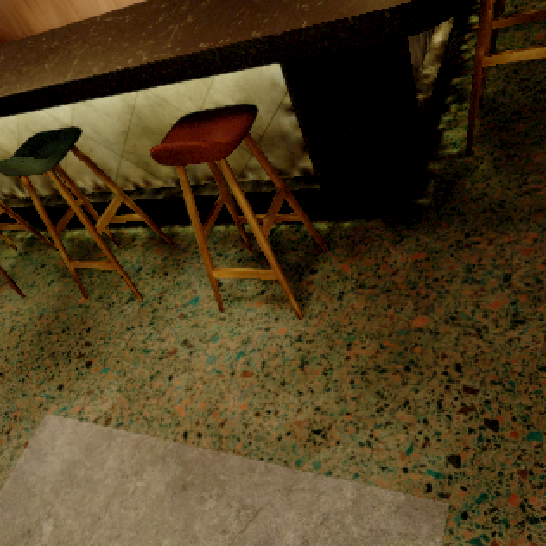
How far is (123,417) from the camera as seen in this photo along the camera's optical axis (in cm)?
258

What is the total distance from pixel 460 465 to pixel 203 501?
990mm

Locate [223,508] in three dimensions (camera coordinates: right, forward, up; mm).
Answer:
(-199, 2094, -943)

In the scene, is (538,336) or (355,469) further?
(538,336)

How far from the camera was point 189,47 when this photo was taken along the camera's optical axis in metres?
2.11

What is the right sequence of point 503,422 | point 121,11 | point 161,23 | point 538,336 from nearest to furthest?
point 503,422, point 538,336, point 161,23, point 121,11

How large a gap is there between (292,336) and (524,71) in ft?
6.76

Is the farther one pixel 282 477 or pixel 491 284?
pixel 491 284

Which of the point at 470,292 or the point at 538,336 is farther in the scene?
the point at 470,292

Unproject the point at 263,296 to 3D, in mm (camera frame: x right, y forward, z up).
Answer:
(-60, 2832, -135)

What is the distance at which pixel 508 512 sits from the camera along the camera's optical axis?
1.80 meters

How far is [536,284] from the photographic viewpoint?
2.38 m

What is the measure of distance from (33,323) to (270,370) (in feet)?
5.59

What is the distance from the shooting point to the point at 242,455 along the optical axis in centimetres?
223

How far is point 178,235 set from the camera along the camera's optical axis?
3.43m

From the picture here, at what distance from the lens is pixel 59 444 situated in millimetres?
2583

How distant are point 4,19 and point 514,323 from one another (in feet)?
20.3

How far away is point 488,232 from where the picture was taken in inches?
104

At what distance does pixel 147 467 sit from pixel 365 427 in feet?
3.17

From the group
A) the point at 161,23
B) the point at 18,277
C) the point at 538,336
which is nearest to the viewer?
the point at 538,336

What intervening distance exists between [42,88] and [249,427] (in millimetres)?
1723

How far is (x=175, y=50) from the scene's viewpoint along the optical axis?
2.14 metres

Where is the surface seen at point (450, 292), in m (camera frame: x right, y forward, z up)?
(0.75, 2.48, -0.10)
